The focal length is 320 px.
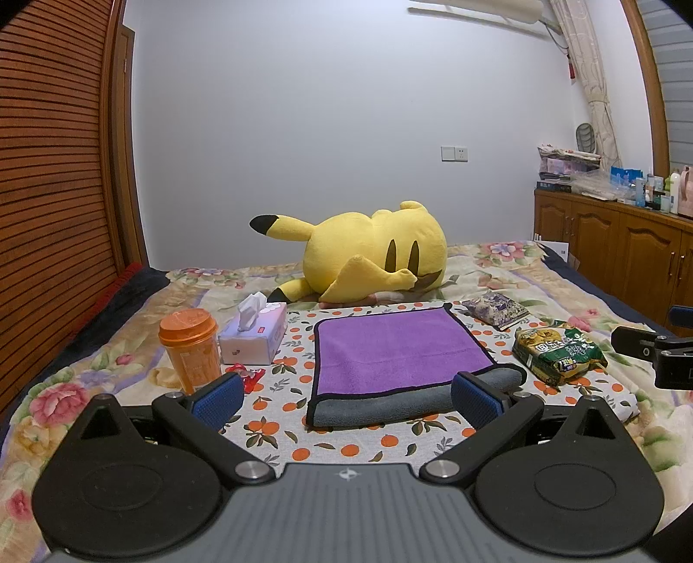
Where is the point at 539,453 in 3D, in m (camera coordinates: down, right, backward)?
(0.036, 0.044, -0.059)

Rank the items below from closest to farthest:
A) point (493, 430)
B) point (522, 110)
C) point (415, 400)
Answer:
point (493, 430) → point (415, 400) → point (522, 110)

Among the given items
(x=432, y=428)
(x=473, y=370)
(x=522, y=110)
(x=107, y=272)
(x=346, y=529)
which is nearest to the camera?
(x=346, y=529)

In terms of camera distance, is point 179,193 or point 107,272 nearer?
point 107,272

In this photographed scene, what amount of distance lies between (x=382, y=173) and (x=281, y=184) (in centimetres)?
59.0

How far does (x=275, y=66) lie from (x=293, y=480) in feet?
6.739

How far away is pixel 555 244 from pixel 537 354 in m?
1.569

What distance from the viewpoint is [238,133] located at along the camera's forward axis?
64.06 inches

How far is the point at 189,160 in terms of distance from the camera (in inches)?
65.08

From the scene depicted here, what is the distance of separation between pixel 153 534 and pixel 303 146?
6.257ft

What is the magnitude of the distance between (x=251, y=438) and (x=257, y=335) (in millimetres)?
194

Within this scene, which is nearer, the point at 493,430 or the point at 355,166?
the point at 493,430

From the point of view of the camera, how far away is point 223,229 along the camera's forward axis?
182.5 cm

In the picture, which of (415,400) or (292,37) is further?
(292,37)

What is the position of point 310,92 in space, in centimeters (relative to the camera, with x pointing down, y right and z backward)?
(-119.3, -22.6, -157.8)

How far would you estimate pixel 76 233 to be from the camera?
24.35 inches

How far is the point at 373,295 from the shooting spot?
84.4cm

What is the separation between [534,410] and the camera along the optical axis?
8.1cm

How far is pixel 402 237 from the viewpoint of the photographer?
0.816 metres

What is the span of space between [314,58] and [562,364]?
193.9 centimetres

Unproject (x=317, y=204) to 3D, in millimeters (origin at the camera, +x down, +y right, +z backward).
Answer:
(-555, -187, -1819)

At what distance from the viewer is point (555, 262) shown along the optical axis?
1022 millimetres

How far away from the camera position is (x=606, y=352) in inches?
18.59
